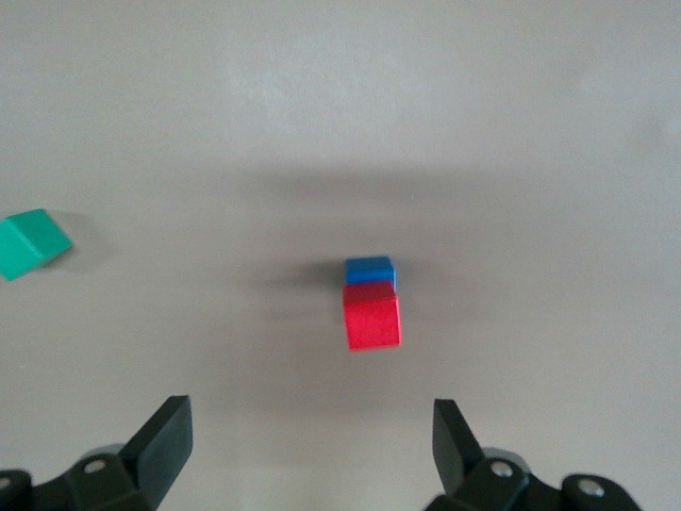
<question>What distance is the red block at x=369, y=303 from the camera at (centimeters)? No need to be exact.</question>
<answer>37 centimeters</answer>
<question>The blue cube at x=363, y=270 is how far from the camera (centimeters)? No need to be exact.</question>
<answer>42 centimeters</answer>
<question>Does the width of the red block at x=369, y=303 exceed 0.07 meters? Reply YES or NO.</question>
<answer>NO</answer>
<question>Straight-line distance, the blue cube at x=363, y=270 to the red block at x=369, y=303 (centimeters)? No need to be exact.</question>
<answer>5 centimeters</answer>
